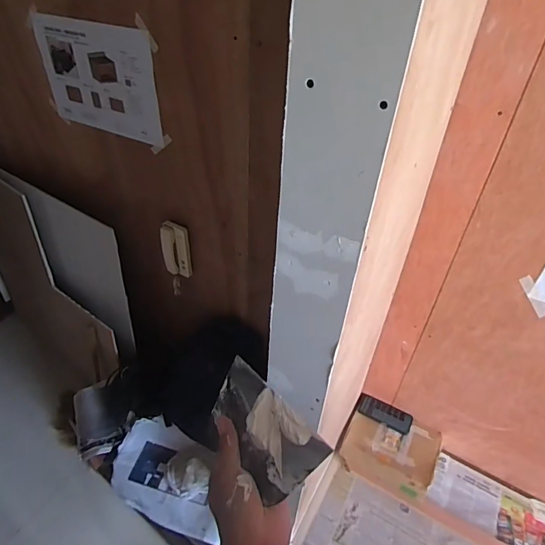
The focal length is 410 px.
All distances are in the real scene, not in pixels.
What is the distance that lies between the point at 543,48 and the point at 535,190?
0.828ft

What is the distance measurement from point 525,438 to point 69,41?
67.58 inches

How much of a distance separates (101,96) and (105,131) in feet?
0.362

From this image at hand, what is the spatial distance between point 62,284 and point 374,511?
154.2cm

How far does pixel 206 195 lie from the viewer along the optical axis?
127.5 cm

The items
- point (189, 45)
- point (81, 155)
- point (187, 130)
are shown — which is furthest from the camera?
point (81, 155)

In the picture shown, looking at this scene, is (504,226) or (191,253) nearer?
(504,226)

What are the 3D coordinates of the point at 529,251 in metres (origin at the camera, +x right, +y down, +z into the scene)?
(0.537, -0.043, 0.873)

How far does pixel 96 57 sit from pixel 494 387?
4.771 ft

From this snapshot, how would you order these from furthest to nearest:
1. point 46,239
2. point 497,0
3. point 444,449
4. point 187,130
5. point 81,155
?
1. point 46,239
2. point 81,155
3. point 444,449
4. point 187,130
5. point 497,0

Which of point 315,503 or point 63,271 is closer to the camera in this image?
point 315,503

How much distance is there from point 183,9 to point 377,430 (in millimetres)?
1297

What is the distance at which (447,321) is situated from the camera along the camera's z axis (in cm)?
108.9

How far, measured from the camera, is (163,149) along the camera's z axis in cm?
126.5

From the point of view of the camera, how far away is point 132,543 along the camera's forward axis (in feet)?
5.467

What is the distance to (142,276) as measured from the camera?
163.3 cm

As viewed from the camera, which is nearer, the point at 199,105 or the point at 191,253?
the point at 199,105

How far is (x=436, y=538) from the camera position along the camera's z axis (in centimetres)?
115.7

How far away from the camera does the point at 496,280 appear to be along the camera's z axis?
3.130 feet

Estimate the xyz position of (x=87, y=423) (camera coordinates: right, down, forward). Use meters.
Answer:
(-0.712, 0.579, 1.566)

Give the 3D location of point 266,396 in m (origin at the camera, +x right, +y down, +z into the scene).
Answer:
(-0.007, 0.133, 0.444)

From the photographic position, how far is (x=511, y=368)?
41.58 inches

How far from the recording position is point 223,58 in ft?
3.211
